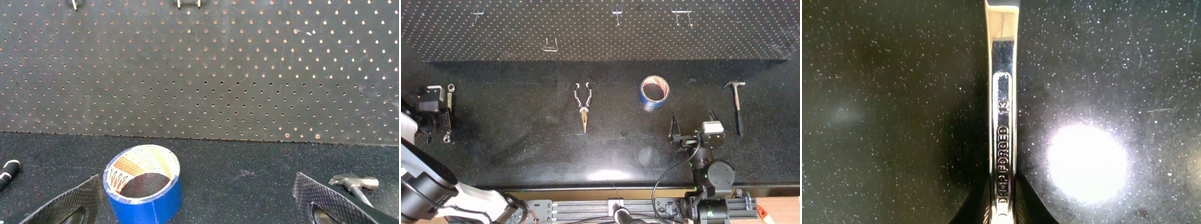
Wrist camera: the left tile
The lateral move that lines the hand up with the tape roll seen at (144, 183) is eight centimetres to the left.
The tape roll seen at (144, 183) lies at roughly twenty-eight centimetres from the camera.
